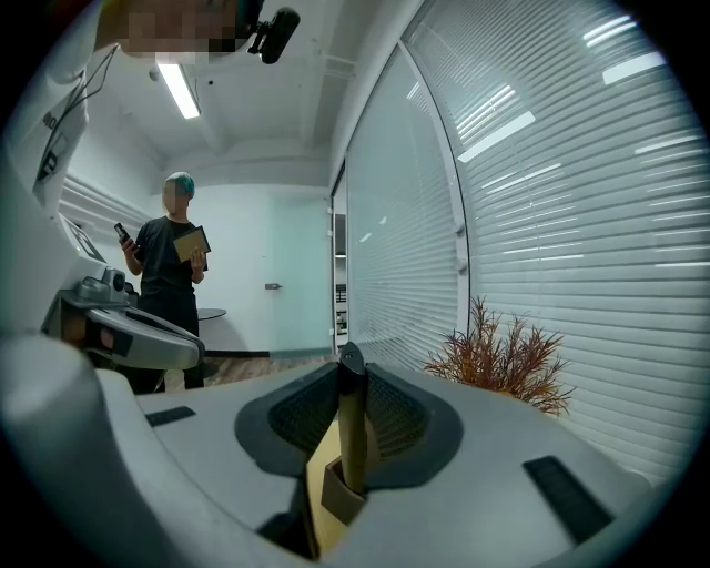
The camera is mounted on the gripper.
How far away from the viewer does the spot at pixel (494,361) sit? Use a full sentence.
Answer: The camera is separated from the spot at pixel (494,361) by 0.20 m.
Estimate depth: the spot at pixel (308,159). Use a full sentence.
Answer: The image puts the spot at pixel (308,159) at a depth of 2.29 m.
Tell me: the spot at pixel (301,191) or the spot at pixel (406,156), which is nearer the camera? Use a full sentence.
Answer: Measured from the camera, the closer of the spot at pixel (301,191) and the spot at pixel (406,156) is the spot at pixel (406,156).
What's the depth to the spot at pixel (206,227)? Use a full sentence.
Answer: In camera coordinates, the spot at pixel (206,227) has a depth of 1.93 m.
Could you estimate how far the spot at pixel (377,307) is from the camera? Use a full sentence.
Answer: From the lens, the spot at pixel (377,307) is about 0.90 m away.
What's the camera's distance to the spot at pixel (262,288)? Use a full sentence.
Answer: Relative to the camera, the spot at pixel (262,288) sits at a depth of 2.16 m.
